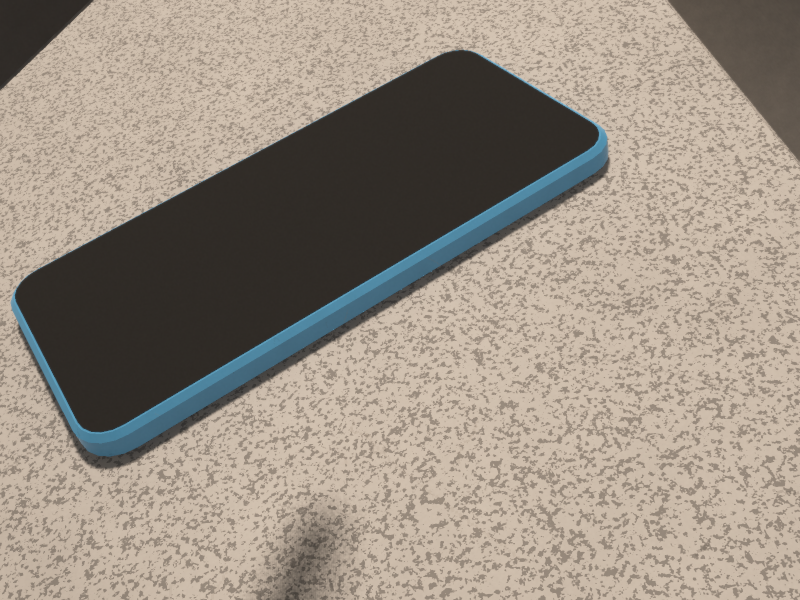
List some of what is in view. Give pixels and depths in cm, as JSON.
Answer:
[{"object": "phone", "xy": [294, 243], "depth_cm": 26.4}]

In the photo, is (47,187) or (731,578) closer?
(731,578)

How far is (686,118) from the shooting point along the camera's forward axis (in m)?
0.280

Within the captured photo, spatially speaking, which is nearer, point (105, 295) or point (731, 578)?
point (731, 578)

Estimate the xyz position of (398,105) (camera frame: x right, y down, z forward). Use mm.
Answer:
(0, -58, 300)

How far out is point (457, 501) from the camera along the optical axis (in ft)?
0.678

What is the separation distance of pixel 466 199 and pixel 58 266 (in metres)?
0.114

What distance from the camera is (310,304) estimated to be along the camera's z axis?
0.246 m

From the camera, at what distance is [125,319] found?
0.257 meters

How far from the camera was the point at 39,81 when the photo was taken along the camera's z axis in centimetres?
37.8

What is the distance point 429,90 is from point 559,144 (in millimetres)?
51

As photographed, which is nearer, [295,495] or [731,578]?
[731,578]

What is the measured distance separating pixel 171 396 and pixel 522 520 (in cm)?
8.7

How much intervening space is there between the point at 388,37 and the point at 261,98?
0.049m

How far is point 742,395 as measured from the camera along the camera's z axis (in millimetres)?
210

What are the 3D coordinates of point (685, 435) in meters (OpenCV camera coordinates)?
(0.058, 0.028, 0.206)

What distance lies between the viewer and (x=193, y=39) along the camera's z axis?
1.233ft

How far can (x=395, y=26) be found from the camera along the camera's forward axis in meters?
0.351
